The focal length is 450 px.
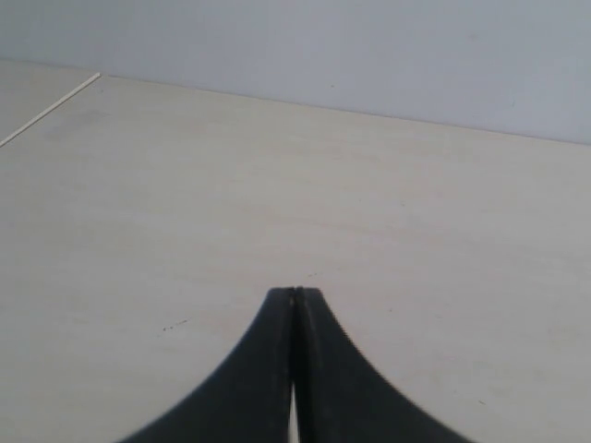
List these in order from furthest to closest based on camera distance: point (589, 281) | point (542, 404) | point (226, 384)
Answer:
point (589, 281), point (542, 404), point (226, 384)

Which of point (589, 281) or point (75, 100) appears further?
point (75, 100)

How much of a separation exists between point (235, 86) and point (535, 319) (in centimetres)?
50.4

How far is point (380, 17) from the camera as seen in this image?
1.960 feet

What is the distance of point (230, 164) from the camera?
519 millimetres

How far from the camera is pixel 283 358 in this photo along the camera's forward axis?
0.08 metres

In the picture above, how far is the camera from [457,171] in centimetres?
55.6

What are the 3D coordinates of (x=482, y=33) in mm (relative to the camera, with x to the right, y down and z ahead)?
(244, -216, 593)

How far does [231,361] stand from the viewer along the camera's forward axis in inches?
3.18

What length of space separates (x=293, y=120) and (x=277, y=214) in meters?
0.23

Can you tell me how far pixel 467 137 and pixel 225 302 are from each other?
1.462 ft

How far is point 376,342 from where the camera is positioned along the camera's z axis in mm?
332

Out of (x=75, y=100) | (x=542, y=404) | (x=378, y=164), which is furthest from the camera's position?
(x=75, y=100)

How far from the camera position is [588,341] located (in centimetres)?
35.1

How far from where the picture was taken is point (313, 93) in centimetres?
67.4

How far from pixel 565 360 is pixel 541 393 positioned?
42mm

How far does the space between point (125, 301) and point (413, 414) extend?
0.32 meters

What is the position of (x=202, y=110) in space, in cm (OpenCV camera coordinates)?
(-12.7, -12.6, 63.4)

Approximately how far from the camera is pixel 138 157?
0.52 meters

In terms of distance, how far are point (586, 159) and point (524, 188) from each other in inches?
6.10

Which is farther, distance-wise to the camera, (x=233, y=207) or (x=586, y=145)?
(x=586, y=145)

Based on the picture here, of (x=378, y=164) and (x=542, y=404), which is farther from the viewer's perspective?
(x=378, y=164)

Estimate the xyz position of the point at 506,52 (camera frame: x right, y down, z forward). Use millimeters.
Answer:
(279, -196, 603)
